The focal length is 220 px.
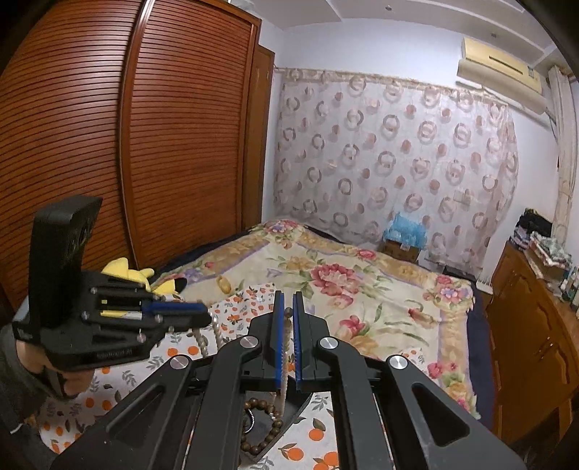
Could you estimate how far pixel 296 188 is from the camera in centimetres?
220.2

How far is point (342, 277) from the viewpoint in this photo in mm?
1093

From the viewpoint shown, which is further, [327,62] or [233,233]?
[327,62]

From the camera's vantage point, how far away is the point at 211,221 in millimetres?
1198

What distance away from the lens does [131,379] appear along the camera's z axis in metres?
0.26

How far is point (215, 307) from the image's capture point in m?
0.78

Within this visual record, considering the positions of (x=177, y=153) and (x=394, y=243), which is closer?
(x=177, y=153)

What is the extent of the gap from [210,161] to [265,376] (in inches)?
45.89

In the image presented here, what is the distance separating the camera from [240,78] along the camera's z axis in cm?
97.4

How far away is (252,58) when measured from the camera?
0.96 meters

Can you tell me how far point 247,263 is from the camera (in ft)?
3.52

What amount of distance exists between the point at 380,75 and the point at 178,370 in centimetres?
215.3

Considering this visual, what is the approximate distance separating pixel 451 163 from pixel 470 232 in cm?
59.0

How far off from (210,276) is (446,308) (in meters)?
1.14

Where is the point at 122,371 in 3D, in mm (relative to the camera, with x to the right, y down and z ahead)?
(-294, 226, 263)

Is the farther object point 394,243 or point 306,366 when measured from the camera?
point 394,243

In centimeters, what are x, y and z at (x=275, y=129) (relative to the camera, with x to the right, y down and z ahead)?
(-13.8, -116.9, 207.7)

